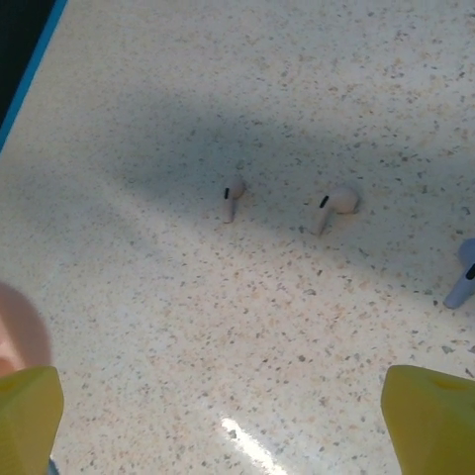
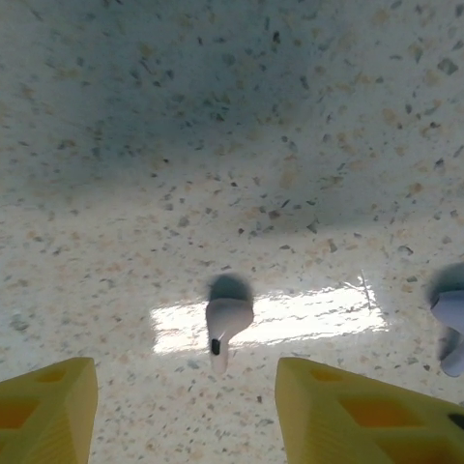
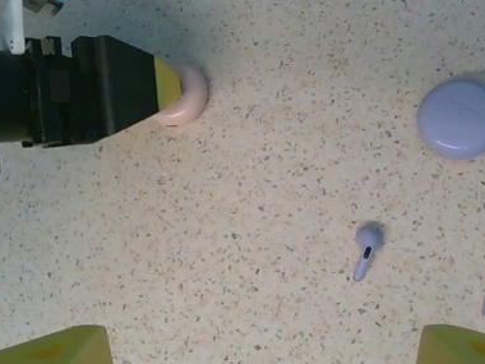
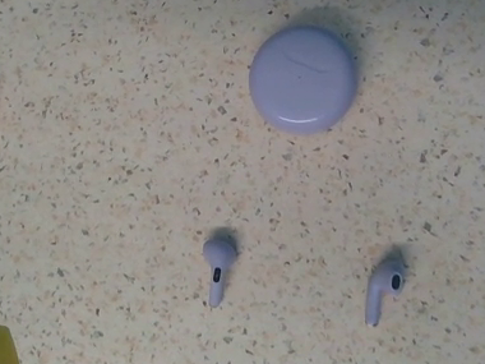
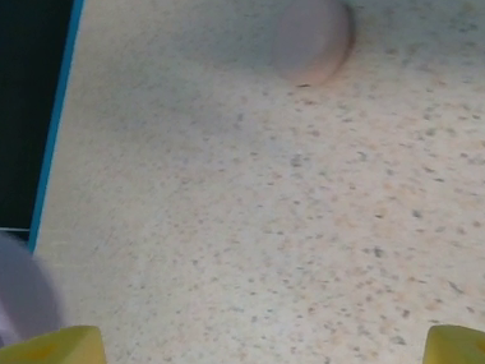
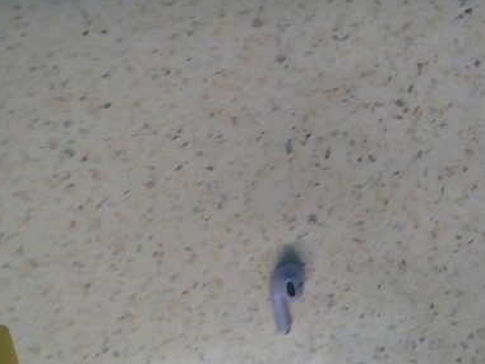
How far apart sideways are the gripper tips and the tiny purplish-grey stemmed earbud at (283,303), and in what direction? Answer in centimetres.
1.0 cm right, more or less.
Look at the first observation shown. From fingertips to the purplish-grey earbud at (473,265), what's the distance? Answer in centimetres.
Approximately 13.0 cm.
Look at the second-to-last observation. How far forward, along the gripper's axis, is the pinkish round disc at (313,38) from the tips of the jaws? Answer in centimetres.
The pinkish round disc at (313,38) is 18.3 cm ahead.
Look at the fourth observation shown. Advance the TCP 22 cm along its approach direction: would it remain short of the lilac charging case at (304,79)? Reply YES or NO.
NO.
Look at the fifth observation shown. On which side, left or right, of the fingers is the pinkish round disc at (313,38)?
Right, judging by the image.
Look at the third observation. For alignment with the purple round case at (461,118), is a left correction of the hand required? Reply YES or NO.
NO.
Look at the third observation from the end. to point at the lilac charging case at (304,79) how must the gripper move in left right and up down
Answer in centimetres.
Move 1.9 cm right and 0.8 cm up.
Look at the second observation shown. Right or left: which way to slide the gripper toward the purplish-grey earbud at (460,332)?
I'd say right.
